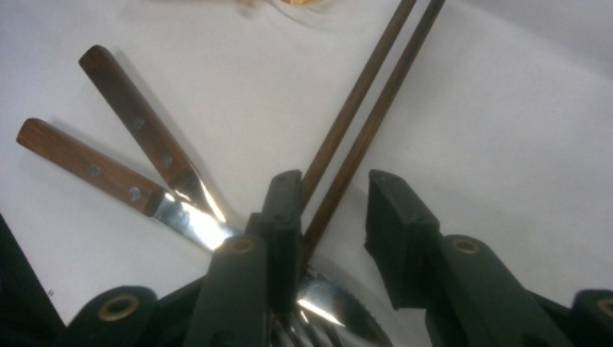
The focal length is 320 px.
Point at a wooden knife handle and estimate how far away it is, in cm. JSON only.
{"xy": [41, 138], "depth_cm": 16.1}
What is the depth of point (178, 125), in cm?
15.3
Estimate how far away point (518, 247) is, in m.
0.106
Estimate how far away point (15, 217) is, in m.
0.162
